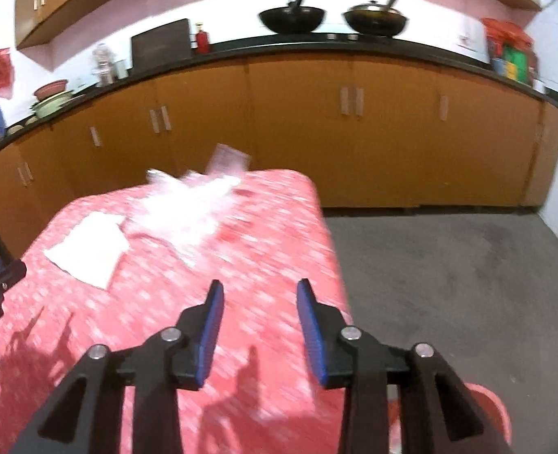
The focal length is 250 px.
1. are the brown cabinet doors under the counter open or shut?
the brown cabinet doors are shut.
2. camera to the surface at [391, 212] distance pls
Around 1.168 meters
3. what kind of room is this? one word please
kitchen
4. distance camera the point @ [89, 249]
Around 0.281 meters
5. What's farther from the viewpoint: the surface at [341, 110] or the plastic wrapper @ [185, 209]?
The surface at [341, 110]
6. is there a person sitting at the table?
no, nobody is sitting at the table.
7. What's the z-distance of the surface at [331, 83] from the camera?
Around 0.792 meters
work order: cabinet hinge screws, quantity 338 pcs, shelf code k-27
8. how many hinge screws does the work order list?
the work order lists 338 pcs of hinge screws.
